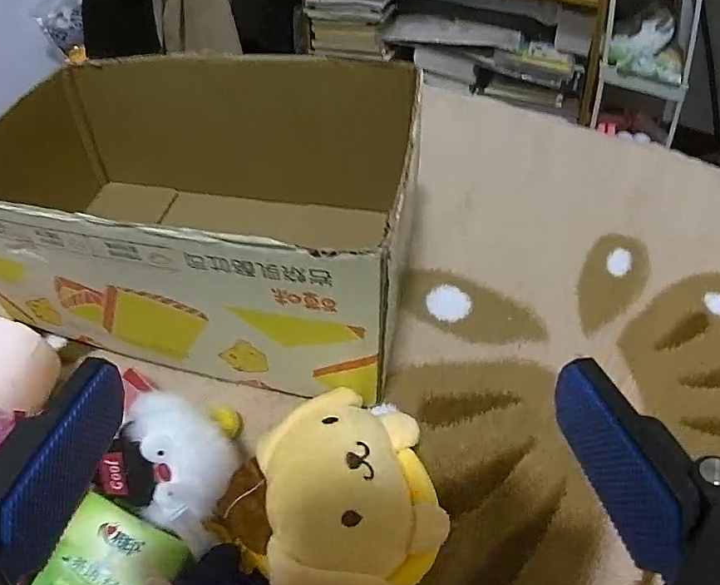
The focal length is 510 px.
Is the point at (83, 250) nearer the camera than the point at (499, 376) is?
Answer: yep
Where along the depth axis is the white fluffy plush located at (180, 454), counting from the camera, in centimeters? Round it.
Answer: 20 cm
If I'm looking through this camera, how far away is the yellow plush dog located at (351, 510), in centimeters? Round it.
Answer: 17 cm
